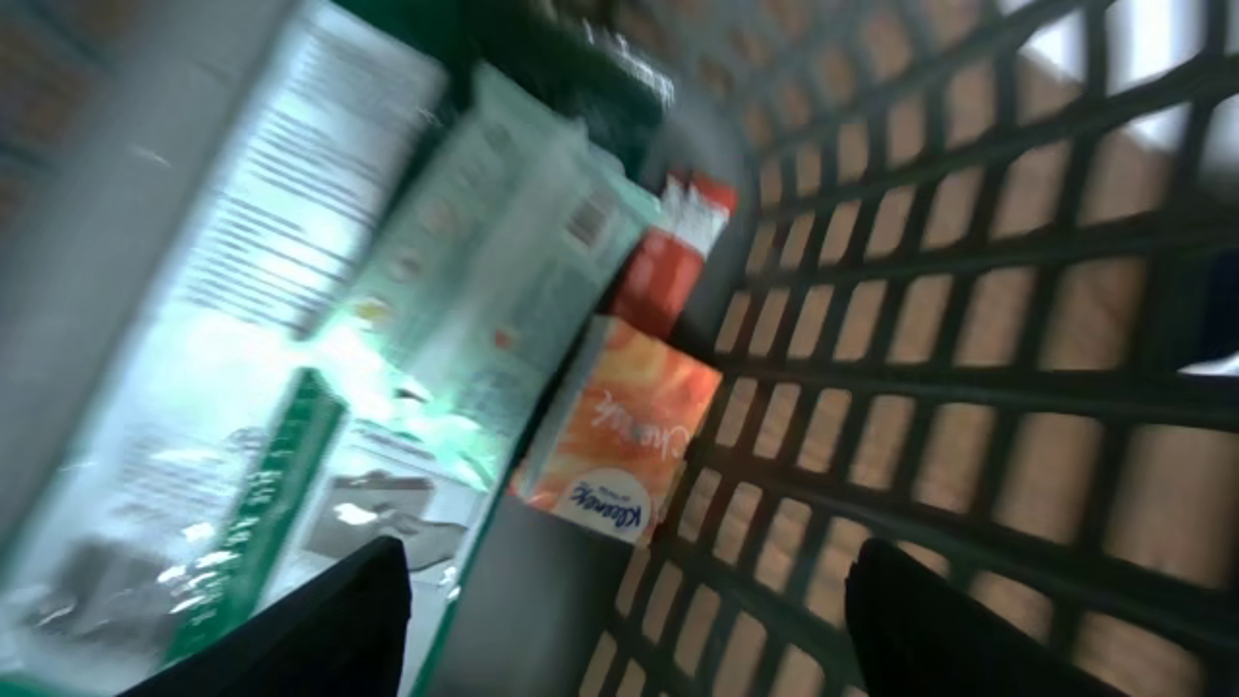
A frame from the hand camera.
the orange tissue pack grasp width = 53 mm
